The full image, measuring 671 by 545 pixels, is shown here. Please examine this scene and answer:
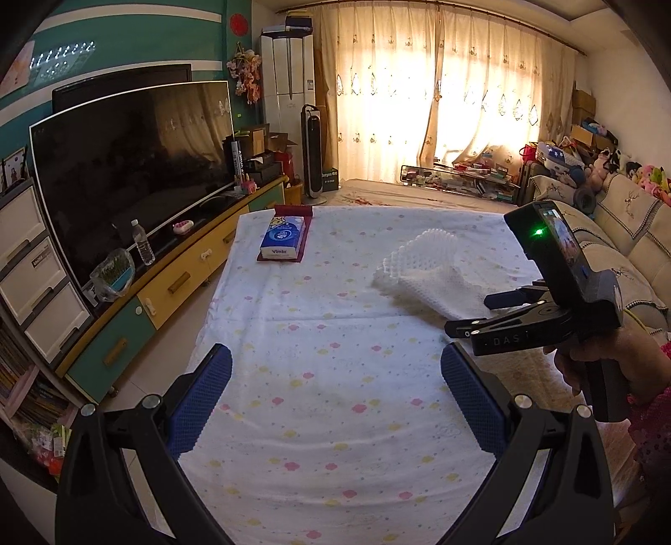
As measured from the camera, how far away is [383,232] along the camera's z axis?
0.417 metres

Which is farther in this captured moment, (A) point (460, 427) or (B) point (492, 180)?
(B) point (492, 180)

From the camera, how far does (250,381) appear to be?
214 mm

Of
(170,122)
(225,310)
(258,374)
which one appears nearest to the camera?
(258,374)

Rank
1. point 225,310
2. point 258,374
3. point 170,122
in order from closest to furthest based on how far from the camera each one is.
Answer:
point 258,374 → point 225,310 → point 170,122

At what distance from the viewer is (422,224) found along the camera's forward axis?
0.428 m

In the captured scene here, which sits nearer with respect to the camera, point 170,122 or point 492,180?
point 170,122

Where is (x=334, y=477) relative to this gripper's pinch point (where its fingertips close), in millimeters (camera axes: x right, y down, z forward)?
(1, 112, 16)

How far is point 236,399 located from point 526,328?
239mm

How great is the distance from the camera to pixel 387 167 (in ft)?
8.507

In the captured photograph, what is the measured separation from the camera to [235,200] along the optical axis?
155.4cm

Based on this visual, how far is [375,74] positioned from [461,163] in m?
1.302

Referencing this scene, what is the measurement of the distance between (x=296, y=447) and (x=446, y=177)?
2.645 metres

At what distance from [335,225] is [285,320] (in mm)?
211

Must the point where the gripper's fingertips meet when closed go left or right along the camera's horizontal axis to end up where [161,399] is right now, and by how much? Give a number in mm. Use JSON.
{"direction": "left", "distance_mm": 55}

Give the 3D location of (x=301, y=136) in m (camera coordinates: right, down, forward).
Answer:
(-0.292, -1.298, 2.124)

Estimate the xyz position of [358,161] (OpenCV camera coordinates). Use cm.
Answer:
(27.9, -127.1, 263.0)

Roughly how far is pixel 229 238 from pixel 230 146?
77.8cm

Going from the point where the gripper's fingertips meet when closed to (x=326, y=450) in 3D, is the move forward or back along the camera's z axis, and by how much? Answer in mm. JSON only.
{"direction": "forward", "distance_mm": 34}

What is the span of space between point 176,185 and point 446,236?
5.177 feet

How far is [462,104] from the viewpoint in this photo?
6.384 ft

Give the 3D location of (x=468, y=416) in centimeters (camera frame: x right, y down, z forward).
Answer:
(5.0, 5.2, 7.6)

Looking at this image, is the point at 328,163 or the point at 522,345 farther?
the point at 328,163

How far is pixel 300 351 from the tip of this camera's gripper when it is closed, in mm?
122

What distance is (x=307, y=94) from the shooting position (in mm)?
2001

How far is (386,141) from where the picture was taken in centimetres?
243.6

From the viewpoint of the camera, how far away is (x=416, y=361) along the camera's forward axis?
8.97 inches
